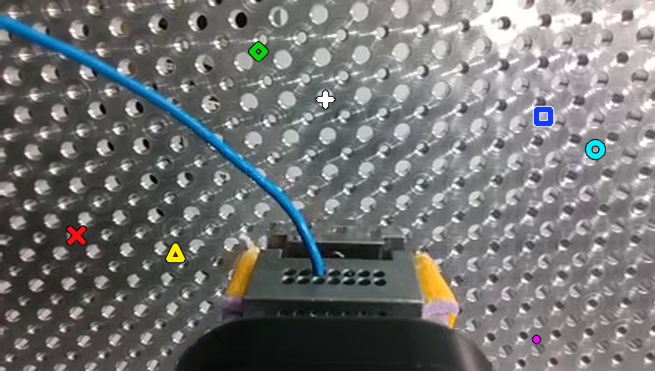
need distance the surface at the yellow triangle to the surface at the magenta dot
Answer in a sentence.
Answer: From the surface at the yellow triangle to the surface at the magenta dot it is 22.4 centimeters.
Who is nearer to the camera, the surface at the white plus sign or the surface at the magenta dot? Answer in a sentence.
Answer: For the surface at the white plus sign versus the surface at the magenta dot, closer to the camera is the surface at the white plus sign.
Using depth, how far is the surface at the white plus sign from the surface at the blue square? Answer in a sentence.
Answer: The straight-line distance between the surface at the white plus sign and the surface at the blue square is 11.4 centimeters.
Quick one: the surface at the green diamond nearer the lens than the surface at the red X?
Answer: yes
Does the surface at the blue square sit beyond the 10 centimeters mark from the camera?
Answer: yes
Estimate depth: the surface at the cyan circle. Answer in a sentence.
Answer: From the viewpoint of this photo, the surface at the cyan circle is 25.0 centimeters away.
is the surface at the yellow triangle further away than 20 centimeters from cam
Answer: yes
